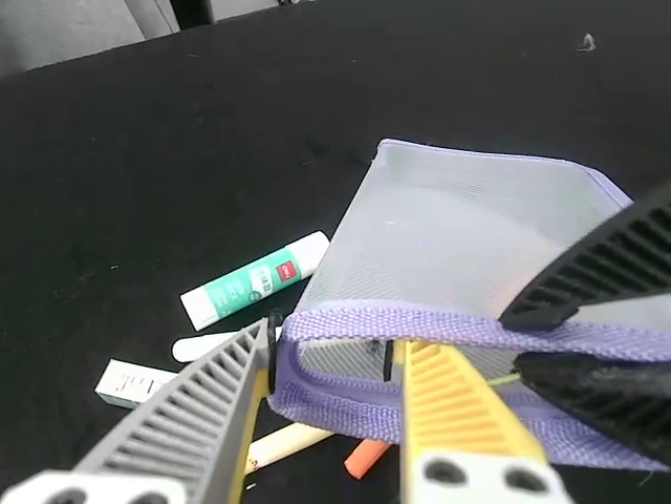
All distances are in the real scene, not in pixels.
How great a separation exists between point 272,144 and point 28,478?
24.6 cm

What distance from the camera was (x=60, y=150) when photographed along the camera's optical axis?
0.360 metres

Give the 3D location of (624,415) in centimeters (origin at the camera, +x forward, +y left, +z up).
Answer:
(10.1, -6.4, -3.6)

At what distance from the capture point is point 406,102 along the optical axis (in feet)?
1.237

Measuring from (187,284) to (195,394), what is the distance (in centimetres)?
19.0

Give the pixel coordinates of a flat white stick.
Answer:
(210,344)

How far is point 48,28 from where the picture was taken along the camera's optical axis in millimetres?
471

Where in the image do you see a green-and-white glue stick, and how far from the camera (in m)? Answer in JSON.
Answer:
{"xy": [255, 281], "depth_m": 0.262}

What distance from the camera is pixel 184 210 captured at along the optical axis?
316 millimetres

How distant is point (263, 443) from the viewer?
8.46 inches

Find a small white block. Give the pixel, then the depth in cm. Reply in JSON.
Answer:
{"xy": [131, 382], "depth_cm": 22.9}

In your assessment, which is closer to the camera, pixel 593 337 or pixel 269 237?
pixel 593 337

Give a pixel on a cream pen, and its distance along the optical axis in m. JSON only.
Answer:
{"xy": [289, 440], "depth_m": 0.215}

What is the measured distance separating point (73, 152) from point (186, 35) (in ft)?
0.576

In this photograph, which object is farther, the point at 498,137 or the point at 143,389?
the point at 498,137

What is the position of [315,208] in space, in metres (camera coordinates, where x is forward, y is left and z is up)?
(0.312, 0.005, 0.025)

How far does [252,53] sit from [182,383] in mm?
389

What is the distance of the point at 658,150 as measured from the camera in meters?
0.330

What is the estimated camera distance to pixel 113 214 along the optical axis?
1.040 ft

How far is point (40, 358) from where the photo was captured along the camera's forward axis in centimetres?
25.5

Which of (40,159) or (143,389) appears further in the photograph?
(40,159)
